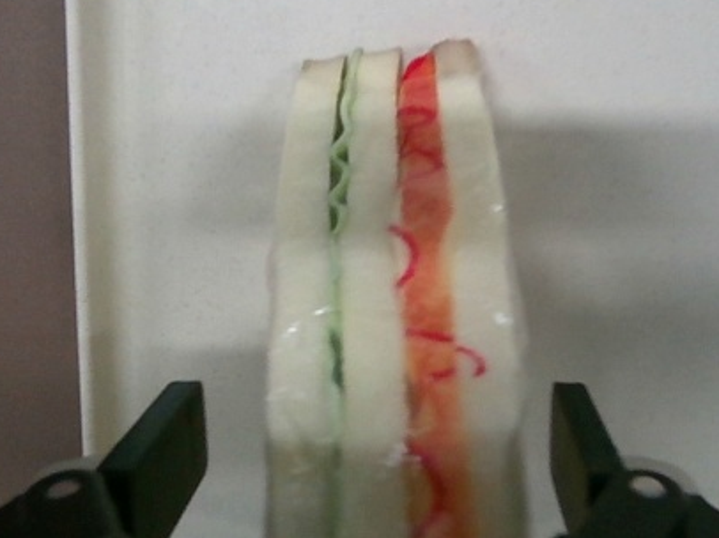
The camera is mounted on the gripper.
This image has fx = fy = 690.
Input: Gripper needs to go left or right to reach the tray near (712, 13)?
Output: Relative to my fingers, the tray near (712, 13) is on my right.
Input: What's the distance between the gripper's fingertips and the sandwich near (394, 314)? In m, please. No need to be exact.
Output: Right now, the sandwich near (394, 314) is 0.04 meters from the gripper tips.
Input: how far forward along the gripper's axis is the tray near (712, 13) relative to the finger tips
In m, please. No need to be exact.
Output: Counting only the direction the gripper points, the tray near (712, 13) is ahead of the jaw tips by 0.04 meters.
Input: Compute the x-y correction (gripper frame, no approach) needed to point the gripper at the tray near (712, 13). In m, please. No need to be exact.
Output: The in-plane displacement from the gripper axis to the tray near (712, 13) amounts to 0.09 meters right and 0.09 meters up.
